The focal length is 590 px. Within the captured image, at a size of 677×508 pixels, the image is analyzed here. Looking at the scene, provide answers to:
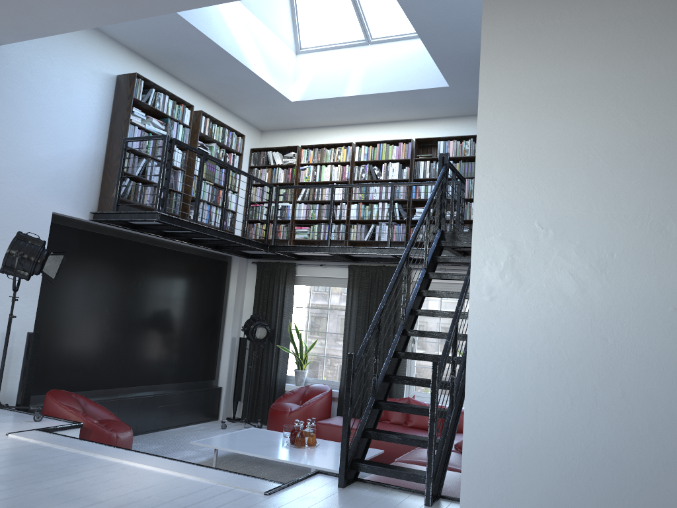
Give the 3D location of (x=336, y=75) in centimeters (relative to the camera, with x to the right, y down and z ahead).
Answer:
(-2, -209, 792)

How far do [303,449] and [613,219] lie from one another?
13.9 feet

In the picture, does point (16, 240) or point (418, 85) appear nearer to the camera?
point (16, 240)

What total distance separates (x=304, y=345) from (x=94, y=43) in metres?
4.91

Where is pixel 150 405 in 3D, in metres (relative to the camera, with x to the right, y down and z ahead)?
(-2.36, 2.20, 7.34)

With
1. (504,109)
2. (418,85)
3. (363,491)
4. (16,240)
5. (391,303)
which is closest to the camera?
(504,109)

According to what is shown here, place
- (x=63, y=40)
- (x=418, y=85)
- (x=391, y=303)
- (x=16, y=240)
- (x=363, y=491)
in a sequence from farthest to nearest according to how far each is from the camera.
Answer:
(x=391, y=303) → (x=418, y=85) → (x=63, y=40) → (x=16, y=240) → (x=363, y=491)

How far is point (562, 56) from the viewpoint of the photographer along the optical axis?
123 inches

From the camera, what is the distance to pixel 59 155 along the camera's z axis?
19.8 ft

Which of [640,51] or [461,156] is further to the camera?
[461,156]

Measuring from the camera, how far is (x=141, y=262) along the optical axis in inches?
287

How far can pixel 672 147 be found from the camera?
284 cm

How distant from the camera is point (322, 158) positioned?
870 cm

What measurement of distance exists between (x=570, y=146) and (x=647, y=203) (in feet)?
1.53

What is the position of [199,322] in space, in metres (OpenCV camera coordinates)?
(-1.97, 1.31, 8.33)

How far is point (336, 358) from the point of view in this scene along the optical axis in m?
8.46

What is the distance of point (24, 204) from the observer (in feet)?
18.7

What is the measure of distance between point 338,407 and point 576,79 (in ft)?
20.0

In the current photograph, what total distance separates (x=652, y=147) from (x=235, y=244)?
18.2 feet

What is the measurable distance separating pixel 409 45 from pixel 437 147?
1478 millimetres

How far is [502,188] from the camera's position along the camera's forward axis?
10.3 ft

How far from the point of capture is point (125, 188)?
654cm

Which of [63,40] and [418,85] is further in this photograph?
[418,85]
